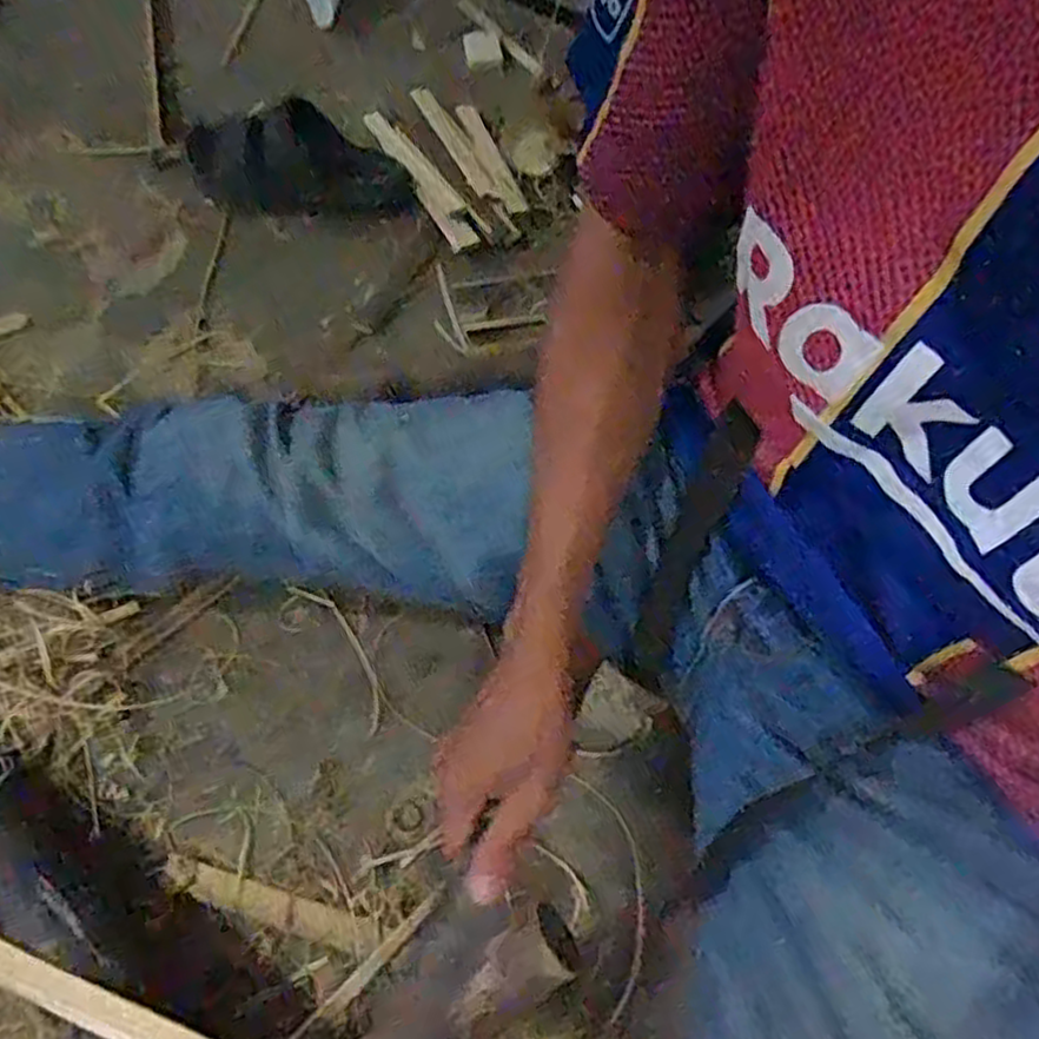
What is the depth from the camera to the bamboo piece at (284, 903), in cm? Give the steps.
Opposite edges: (163, 870), (380, 941)
Physical span parallel to the image plane ≈ 15.9 cm
Apparent span = √((380 - 163)² + (941 - 870)²) = 228 px
Focal length ≈ 830 px
Depth = focal length × physical span / apparent span = 830 × 15.9 / 228 = 57.9 cm
